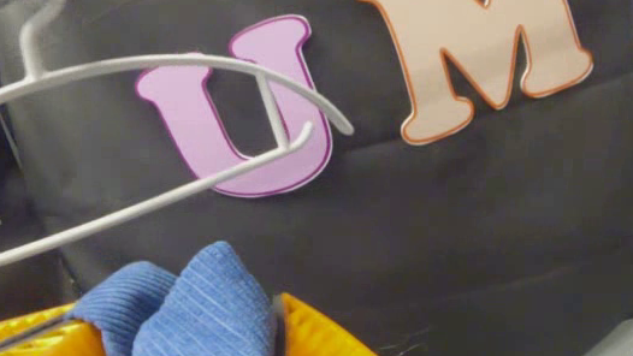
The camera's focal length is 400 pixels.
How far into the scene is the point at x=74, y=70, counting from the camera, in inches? 6.8 in
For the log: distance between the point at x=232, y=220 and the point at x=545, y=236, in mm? 562 mm
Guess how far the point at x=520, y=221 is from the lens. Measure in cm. 60.0 cm
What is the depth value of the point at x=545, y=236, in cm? 60.3 cm
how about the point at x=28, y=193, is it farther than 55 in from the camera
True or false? False
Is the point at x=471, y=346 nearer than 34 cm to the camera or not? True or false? False
